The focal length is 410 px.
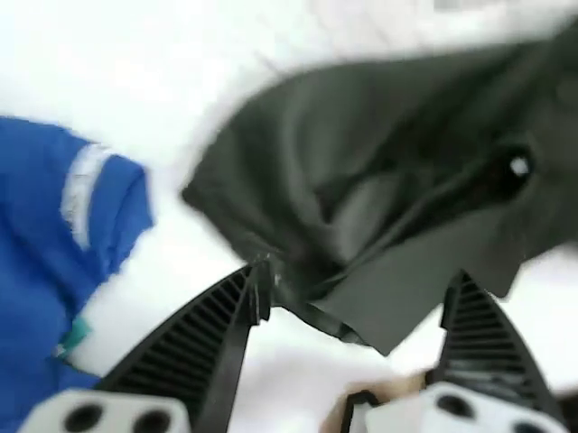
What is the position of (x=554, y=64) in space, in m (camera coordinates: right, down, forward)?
(0.125, -0.071, 0.192)

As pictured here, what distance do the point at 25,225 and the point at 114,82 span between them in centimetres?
8.6

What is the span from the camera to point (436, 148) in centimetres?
21.2

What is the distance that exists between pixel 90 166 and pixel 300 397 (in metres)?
0.19

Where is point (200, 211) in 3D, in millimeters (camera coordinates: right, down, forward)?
(-50, -2, 228)

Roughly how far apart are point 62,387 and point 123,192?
5.23 inches

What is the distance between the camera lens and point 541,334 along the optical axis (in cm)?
24.7

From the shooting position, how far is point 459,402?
0.07 m

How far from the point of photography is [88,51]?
8.00 inches

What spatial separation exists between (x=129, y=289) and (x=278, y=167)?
0.12 metres

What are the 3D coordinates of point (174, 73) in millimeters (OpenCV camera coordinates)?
(-57, -71, 205)

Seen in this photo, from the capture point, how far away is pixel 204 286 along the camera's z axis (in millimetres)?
248

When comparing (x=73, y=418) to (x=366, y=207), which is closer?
(x=73, y=418)

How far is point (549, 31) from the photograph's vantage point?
190 millimetres

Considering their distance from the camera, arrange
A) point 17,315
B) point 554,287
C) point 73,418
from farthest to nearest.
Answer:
point 554,287
point 17,315
point 73,418

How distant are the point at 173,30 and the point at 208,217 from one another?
0.10 meters

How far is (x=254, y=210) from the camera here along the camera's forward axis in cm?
22.2

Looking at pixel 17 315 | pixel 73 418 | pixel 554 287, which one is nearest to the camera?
pixel 73 418

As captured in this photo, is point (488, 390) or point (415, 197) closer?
point (488, 390)

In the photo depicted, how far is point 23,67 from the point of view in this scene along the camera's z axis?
207 millimetres

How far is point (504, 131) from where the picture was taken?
203 millimetres

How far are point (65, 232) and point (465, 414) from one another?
208 millimetres

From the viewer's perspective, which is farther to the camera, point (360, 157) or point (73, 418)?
point (360, 157)
